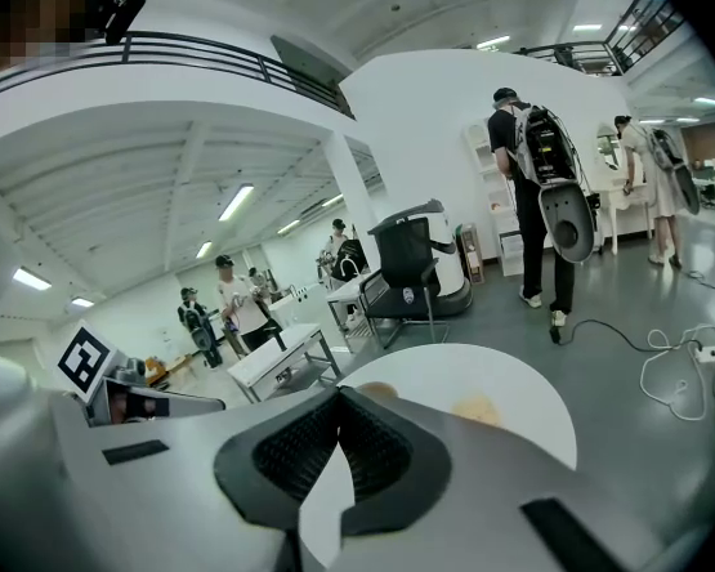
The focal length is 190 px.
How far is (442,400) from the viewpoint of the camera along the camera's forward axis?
33.3 centimetres

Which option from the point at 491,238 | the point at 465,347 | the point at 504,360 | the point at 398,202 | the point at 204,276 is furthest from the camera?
the point at 204,276

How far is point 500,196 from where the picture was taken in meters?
2.076

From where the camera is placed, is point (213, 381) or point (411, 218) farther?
point (213, 381)

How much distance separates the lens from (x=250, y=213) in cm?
387.7

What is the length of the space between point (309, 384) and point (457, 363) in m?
1.289

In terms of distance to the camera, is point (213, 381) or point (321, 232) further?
point (321, 232)

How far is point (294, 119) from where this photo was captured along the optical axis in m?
1.524

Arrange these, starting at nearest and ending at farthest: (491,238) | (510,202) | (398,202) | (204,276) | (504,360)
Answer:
1. (504,360)
2. (510,202)
3. (491,238)
4. (398,202)
5. (204,276)

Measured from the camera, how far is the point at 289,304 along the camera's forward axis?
3.900 metres

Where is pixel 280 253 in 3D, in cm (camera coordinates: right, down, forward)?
(-217.3, -93.6, 517.0)

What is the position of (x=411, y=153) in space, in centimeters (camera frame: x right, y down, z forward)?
(81.3, -191.9, 248.9)

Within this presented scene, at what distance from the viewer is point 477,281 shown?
215.3cm

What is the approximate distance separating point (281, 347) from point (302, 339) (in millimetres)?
165

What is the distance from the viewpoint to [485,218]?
7.762ft

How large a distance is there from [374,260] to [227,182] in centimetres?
249.5

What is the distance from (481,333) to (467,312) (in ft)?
1.179

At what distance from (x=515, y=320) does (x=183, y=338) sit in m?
6.305

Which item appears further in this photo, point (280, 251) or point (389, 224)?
point (280, 251)

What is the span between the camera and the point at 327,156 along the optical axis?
7.123ft

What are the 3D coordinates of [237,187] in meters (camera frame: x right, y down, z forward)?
(-1.956, -1.653, 2.668)

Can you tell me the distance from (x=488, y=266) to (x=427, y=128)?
212.7 centimetres

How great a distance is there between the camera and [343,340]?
2.523 meters
